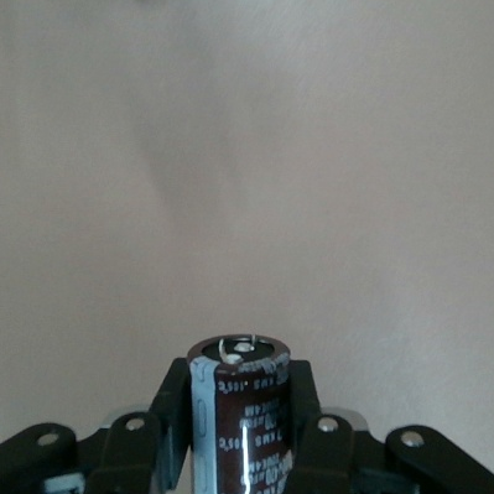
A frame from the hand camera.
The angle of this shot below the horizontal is 76°.
